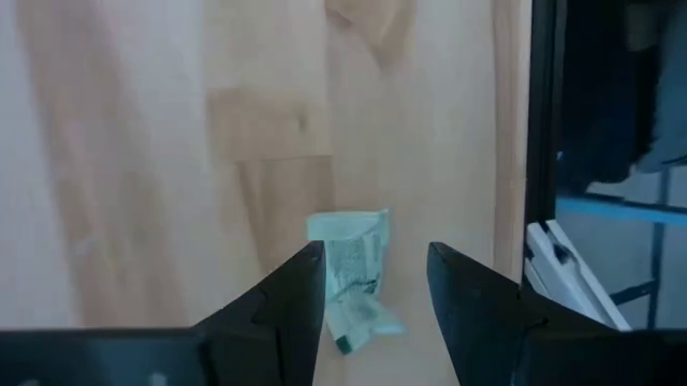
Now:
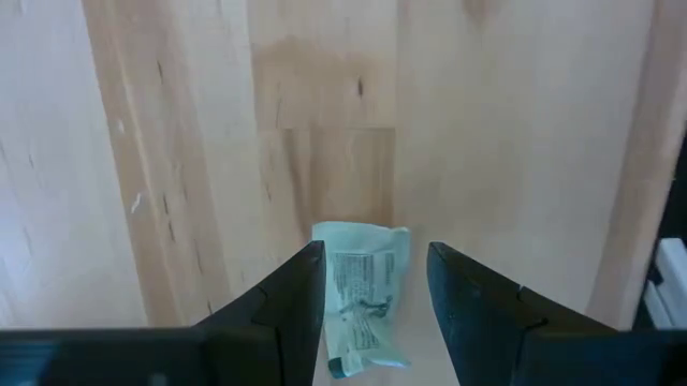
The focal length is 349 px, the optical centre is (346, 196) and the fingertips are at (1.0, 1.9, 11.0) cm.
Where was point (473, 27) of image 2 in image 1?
[383, 72]
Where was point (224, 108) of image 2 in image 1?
[180, 149]
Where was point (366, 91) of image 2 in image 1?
[306, 127]
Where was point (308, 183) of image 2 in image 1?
[261, 209]
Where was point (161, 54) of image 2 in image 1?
[114, 104]
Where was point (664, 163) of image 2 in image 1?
[520, 170]
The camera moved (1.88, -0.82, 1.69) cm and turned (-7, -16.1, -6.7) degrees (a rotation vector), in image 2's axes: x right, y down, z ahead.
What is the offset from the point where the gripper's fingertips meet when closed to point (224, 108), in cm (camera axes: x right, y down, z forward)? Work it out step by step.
Same point in image 1: (180, 149)
Lens distortion: small
Corrected for the turn = (180, 149) rotated by (7, 16.1, 6.7) degrees = (294, 98)
Shift in x = 294 - 224 = 70 px
Pixels from centre = 294 - 346 = -52 px
Depth = (focal length · move right - pixels from centre · move ahead) / shift = (349 · 1.88 - (-52) · 1.69) / 70 = (656.12 - (-87.88)) / 70 = 744 / 70 = 10.6 cm
Right of the camera = (x - centre x) · depth / focal length = (224 - 346) · 10.6 / 349 = -3.7 cm
Down from the camera = (y - centre y) · depth / focal length = (108 - 196) · 10.6 / 349 = -2.7 cm
Offset = (right, down, depth) - fingertips = (-3.7, -2.7, 10.6) - (1.0, 1.9, 11.0) = (-4.7, -4.6, -0.4) cm
Between the fingers? no
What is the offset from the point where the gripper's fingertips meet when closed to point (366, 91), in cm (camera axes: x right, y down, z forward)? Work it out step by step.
Same point in image 1: (306, 127)
Lens distortion: small
Corrected for the turn = (306, 127) rotated by (7, 16.1, 6.7) degrees = (416, 82)
Shift in x = 416 - 366 = 50 px
Pixels from centre = 416 - 346 = 70 px
Depth = (focal length · move right - pixels from centre · move ahead) / shift = (349 · 1.88 - 70 · 1.69) / 50 = (656.12 - 118.3) / 50 = 537.82 / 50 = 10.8 cm
Right of the camera = (x - centre x) · depth / focal length = (366 - 346) · 10.8 / 349 = 0.6 cm
Down from the camera = (y - centre y) · depth / focal length = (91 - 196) · 10.8 / 349 = -3.2 cm
Offset = (right, down, depth) - fingertips = (0.6, -3.2, 10.8) - (1.0, 1.9, 11.0) = (-0.4, -5.1, -0.2) cm
Between the fingers? no
